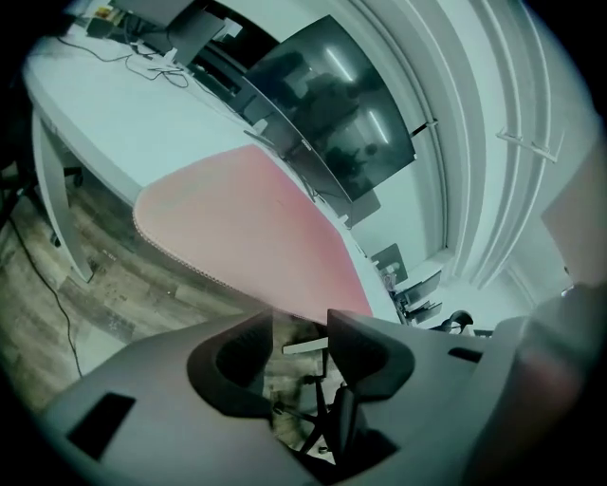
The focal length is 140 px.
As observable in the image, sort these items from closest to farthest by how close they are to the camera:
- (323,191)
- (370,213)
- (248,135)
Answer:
(248,135) → (323,191) → (370,213)

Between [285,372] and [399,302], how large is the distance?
3.812ft

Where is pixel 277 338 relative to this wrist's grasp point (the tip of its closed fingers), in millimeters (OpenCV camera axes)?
(-204, 654, 820)

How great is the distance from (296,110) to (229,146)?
0.985 ft

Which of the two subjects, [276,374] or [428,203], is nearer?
[276,374]

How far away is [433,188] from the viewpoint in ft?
3.488

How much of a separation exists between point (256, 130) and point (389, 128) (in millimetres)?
513

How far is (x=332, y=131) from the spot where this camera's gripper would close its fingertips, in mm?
540

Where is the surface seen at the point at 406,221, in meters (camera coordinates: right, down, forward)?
(1.040, -0.204, 1.288)

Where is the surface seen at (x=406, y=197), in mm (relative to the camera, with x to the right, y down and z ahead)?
(914, -392, 1109)

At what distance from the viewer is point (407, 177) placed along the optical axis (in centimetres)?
98.2

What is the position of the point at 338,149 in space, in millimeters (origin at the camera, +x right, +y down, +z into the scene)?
(123, -335, 466)

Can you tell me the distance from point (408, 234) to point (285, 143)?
1575 millimetres

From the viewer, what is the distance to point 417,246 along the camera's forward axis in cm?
158.8

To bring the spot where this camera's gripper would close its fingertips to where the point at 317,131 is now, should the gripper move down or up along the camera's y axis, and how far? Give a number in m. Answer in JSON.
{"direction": "up", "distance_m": 0.428}

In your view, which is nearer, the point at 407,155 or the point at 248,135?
the point at 248,135

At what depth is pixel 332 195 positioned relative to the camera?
0.719 m

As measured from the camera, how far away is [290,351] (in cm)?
87.2

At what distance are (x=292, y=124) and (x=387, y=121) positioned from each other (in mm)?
344

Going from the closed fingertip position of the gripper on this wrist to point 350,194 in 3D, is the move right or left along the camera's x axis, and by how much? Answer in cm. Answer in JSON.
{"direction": "right", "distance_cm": 19.2}

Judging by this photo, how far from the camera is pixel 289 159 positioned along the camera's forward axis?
1.790 feet

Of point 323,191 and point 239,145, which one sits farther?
point 323,191

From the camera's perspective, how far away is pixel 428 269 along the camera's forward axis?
1.765 metres

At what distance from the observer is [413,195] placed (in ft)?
3.598

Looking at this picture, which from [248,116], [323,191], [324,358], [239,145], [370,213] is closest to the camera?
[239,145]

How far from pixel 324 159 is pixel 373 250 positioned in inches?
50.10

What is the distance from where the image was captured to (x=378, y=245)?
4.778 ft
